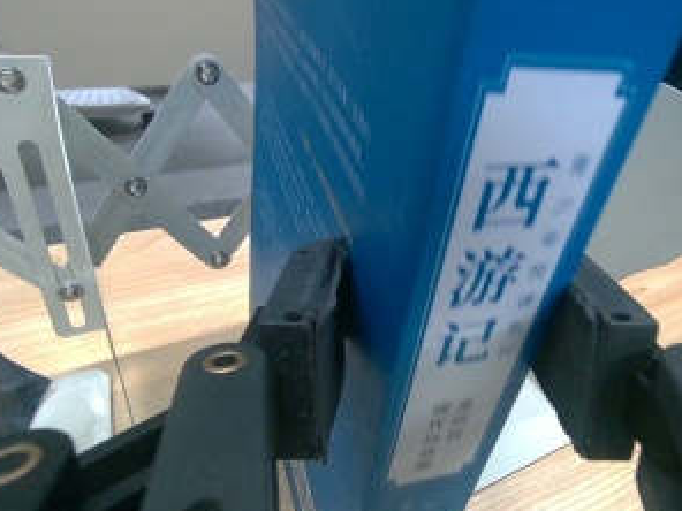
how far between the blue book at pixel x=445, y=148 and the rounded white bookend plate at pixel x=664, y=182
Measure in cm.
Roughly 17.5 centimeters.
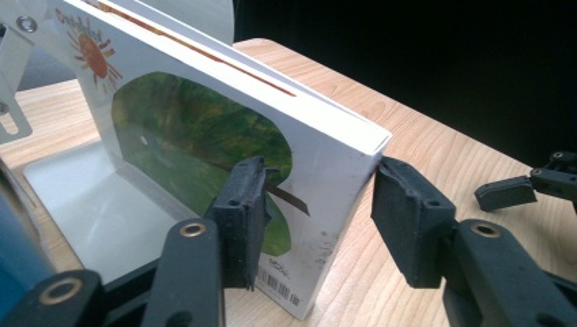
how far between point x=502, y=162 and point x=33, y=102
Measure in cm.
Roughly 48.7 centimeters.
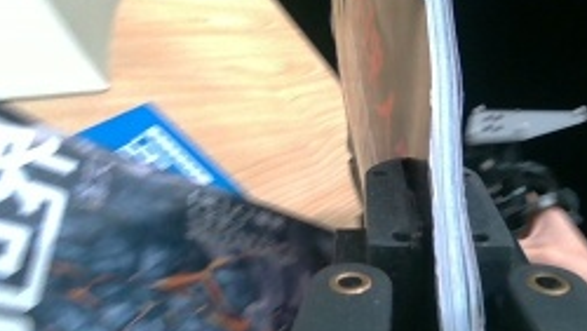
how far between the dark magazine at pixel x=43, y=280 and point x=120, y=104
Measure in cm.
Roughly 18.0 centimeters.
